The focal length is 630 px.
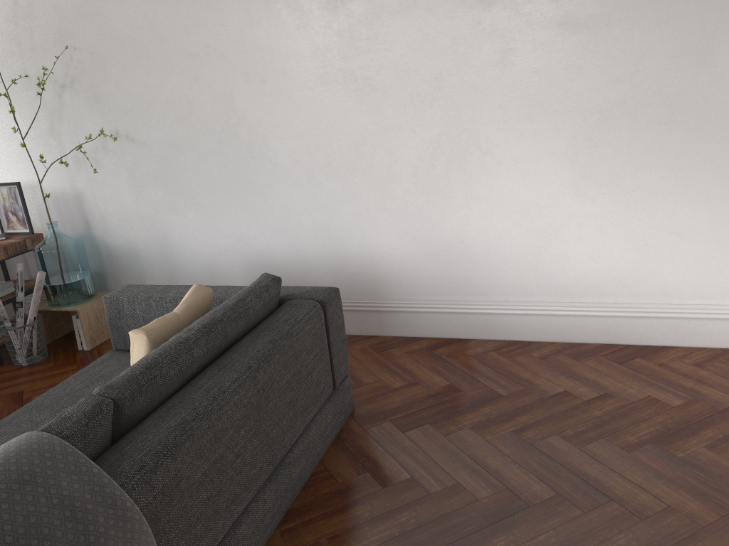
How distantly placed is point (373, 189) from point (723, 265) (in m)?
1.91

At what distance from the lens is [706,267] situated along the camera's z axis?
3.27 meters

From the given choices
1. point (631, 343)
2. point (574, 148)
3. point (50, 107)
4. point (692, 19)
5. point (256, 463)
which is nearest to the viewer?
point (256, 463)

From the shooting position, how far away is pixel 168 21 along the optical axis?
12.4 ft

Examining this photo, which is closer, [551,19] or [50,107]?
[551,19]

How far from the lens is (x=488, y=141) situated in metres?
3.41

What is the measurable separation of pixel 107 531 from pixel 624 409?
2266 mm

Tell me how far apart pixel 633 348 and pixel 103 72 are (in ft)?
11.8

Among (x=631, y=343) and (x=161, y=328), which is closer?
(x=161, y=328)

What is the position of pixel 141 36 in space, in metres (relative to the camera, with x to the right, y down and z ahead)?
(-1.36, -1.53, 3.85)

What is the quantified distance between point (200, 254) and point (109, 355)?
1.24 meters

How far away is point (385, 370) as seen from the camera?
351 cm

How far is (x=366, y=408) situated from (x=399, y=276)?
3.27 ft

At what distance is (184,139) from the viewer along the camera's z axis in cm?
400

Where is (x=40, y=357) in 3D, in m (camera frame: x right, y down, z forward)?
(-2.16, 0.47, 4.22)

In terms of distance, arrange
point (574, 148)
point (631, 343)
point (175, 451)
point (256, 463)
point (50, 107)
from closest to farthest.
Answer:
point (175, 451) < point (256, 463) < point (574, 148) < point (631, 343) < point (50, 107)

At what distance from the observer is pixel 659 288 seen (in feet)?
11.1

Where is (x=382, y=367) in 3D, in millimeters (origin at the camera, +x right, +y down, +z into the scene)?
(102, 457, 3547)

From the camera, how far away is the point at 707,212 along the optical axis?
10.5 ft

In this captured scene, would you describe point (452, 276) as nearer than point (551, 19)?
No

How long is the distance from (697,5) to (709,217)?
101 centimetres

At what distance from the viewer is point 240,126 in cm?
384

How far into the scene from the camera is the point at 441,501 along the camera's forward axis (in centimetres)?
240
